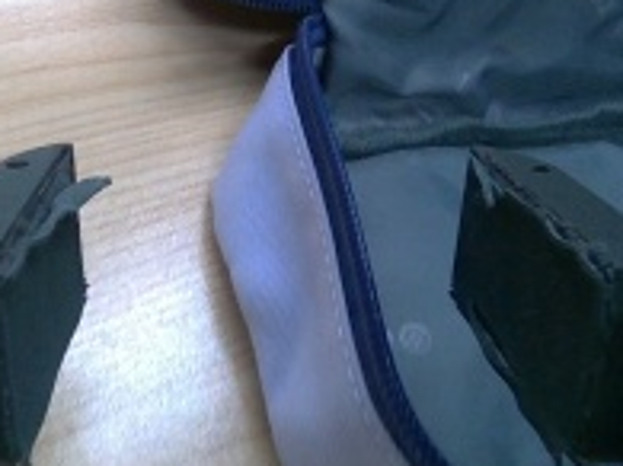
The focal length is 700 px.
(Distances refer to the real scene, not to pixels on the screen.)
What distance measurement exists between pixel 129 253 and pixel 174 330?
2.0 cm

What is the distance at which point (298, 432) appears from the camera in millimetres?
120

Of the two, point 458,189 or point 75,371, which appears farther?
point 458,189

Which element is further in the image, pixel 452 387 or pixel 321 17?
pixel 321 17

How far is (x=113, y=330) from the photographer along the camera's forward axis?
0.447ft

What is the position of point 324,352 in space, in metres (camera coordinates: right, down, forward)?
(0.002, 0.019, 0.114)

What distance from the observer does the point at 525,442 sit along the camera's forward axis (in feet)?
0.458

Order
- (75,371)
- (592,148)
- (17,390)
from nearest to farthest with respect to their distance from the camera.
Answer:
1. (17,390)
2. (75,371)
3. (592,148)

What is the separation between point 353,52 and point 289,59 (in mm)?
27

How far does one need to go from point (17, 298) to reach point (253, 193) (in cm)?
7.0

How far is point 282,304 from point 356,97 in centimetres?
6.8

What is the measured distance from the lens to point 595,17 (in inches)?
7.71

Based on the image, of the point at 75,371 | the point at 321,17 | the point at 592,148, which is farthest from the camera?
the point at 592,148

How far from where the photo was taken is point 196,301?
0.476 ft

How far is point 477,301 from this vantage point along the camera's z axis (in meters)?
0.105

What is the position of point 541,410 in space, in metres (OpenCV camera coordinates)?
(0.028, 0.022, 0.089)

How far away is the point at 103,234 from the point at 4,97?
43 millimetres

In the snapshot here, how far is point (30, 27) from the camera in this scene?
0.547 feet

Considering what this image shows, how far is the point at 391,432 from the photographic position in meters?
0.099

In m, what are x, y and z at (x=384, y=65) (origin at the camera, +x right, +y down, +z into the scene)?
(0.018, -0.042, 0.175)

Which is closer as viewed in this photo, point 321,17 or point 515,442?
point 515,442

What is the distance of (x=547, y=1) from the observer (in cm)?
18.8

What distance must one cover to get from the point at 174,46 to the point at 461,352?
0.104 metres
